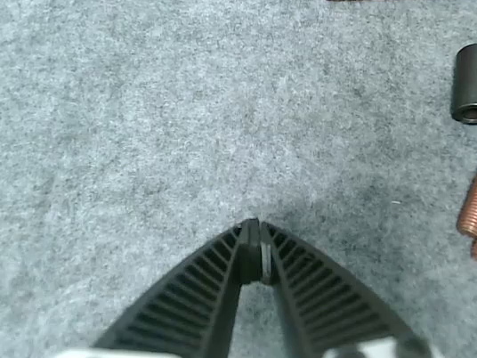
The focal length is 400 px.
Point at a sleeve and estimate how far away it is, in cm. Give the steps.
Location: (473, 82)
Opposite edges: (472, 124), (475, 44)
Size in the image = sqrt((475 - 472)^2 + (124 - 44)^2) = 80 px
True size ≈ 3.7 cm
Depth = focal length * true size / size in the image = 400 * 3.7 / 80 = 18.5 cm
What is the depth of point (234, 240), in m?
0.122
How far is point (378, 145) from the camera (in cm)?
18.4
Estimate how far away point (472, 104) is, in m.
0.177
